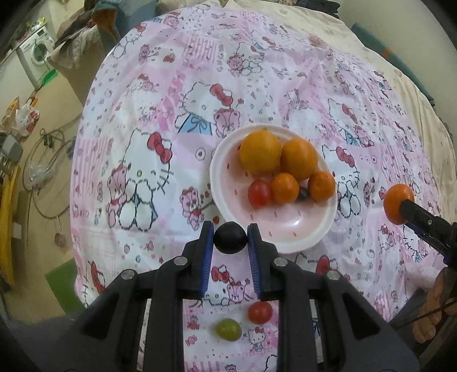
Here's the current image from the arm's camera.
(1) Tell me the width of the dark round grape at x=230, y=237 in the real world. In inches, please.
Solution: 0.9 inches.
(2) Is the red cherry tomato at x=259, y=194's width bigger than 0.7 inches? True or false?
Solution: True.
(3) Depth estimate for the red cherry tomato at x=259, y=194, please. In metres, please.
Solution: 0.221 metres.
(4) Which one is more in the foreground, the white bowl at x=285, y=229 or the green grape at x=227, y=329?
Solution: The green grape.
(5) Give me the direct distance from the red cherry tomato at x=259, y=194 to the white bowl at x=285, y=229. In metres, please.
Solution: 0.063 metres.
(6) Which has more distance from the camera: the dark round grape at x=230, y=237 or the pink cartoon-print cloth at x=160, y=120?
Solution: The pink cartoon-print cloth.
